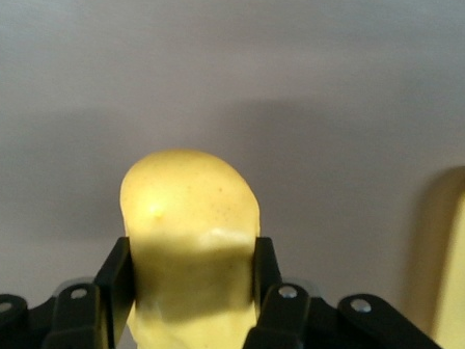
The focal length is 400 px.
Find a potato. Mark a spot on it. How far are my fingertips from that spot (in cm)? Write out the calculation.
Where the fingertips would meet: at (194, 276), depth ≈ 16.4 cm
Potato: at (190, 208), depth ≈ 13.1 cm
Ahead = object depth - fingertip depth = 13.1 - 16.4 = -3.3 cm
Right of the fingertips ≈ 0.1 cm
Down from the fingertips ≈ -3.5 cm
Total distance = √(ahead² + right² + down²) = √((-3.3)² + 0.1² + (-3.5)²) = 4.8 cm
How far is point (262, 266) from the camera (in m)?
0.134
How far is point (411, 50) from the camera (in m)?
0.256
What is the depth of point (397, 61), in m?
0.258
